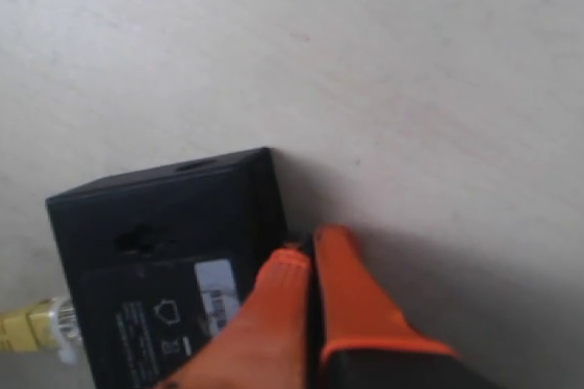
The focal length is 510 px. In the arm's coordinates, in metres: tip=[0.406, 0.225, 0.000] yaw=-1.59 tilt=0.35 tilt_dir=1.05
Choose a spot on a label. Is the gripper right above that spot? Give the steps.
Label: pixel (218, 285)
Spot straight below the gripper: (328, 257)
Offset right in the picture ≈ -0.015 m
Offset up in the picture ≈ 0.006 m (as if seen from straight overhead; perspective puts the point's pixel below the landing spot)
Picture right, in the arm's axes = (cos(yaw), sin(yaw)) = (cos(-1.59), sin(-1.59)) = (-0.019, -1.000)
Picture up, in the arm's axes = (-sin(yaw), cos(yaw)) = (1.000, -0.019)
Move = offset right · picture right + offset up · picture up = -0.015 · (-0.019, -1.000) + 0.006 · (1.000, -0.019) = (0.006, 0.015) m
Target = tip + move = (0.406, 0.225) + (0.006, 0.015) = (0.412, 0.240) m
Length of the move = √(0.006² + 0.015²) = 0.016 m
Lined up (within 0.02 m)? 0.016 < 0.02, so yes
